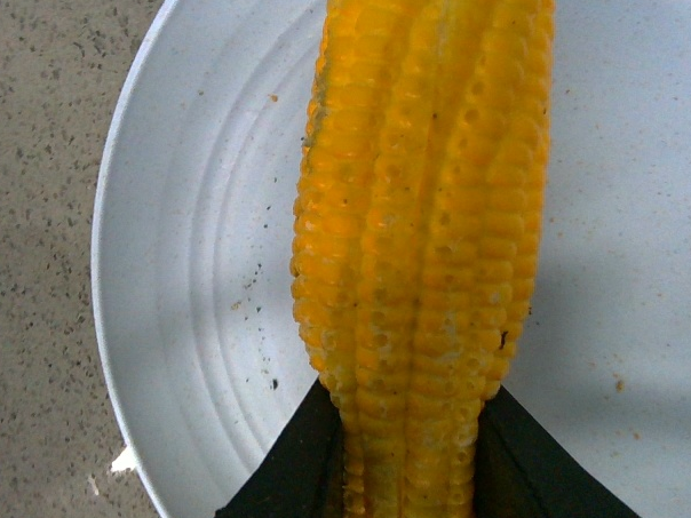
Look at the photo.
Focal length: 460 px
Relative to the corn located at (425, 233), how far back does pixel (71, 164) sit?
approximately 9.5cm
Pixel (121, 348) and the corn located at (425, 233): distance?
approximately 9.6cm
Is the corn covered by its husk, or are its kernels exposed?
The kernels of the corn are exposed.
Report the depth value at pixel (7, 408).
approximately 18.4cm
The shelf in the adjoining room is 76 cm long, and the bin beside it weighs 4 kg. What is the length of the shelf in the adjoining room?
The shelf in the adjoining room is 76 cm long.
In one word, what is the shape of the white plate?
Round
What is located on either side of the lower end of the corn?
Dark gripper fingers
